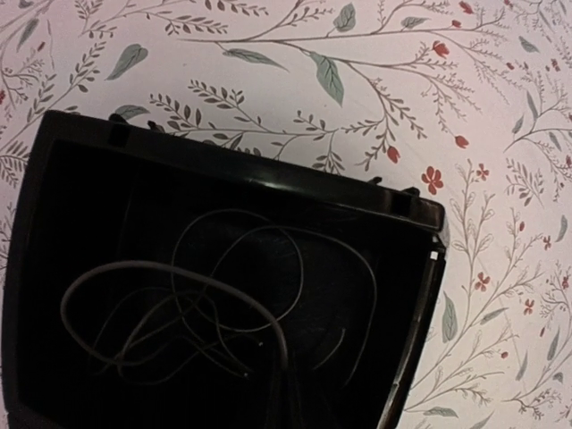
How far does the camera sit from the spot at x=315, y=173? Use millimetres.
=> I'd say 85 millimetres.
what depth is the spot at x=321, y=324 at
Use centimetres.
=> 15.7 centimetres or so.
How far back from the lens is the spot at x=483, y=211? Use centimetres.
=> 17.7 centimetres.
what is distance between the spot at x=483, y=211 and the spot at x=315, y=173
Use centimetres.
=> Roughly 15.8 centimetres in a straight line.
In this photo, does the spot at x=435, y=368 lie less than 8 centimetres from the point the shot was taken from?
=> No
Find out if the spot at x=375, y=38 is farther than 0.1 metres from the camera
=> Yes
